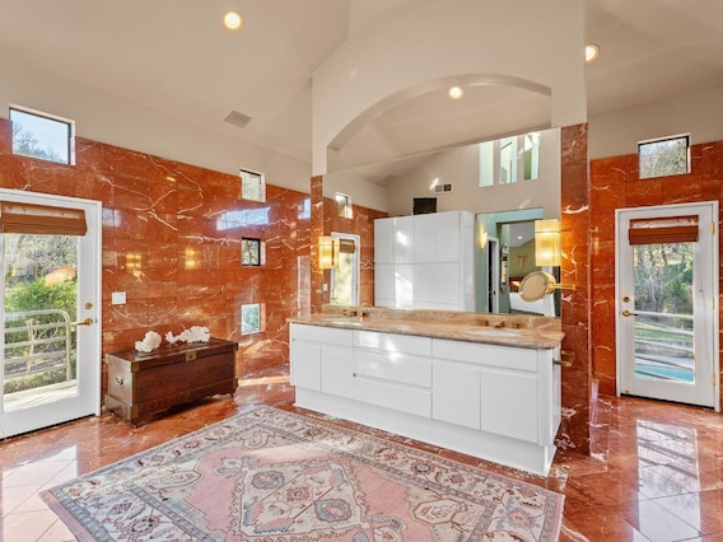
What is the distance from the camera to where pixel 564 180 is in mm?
2796

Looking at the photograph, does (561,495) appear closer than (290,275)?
Yes

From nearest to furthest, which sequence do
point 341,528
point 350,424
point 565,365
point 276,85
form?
point 341,528
point 565,365
point 350,424
point 276,85

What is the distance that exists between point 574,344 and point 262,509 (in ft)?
7.70

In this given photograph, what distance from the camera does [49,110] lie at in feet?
10.6

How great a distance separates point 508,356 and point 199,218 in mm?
3557

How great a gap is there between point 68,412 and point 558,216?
4.43 meters

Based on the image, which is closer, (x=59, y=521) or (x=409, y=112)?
(x=59, y=521)

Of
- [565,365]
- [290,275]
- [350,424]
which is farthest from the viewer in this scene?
[290,275]

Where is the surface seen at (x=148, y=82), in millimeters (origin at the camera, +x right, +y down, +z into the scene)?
(-1981, -1762, 3611)

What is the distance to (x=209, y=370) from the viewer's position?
3.88 metres

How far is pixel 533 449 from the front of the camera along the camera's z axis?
98.8 inches

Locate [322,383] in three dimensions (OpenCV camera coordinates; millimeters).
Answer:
(-356, 1054, 3572)

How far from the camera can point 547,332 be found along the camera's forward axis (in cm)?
281

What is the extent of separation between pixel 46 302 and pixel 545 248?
4.12 metres

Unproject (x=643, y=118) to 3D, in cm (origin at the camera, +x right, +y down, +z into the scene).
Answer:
(288, -155, 380)

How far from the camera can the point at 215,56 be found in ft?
11.6

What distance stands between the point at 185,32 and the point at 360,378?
10.9 ft

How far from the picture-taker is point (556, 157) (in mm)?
2819

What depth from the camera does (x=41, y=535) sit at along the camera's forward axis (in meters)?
1.98

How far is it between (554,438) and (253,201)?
411 centimetres

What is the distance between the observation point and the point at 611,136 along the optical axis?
3.98 meters

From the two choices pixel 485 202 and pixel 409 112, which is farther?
pixel 409 112
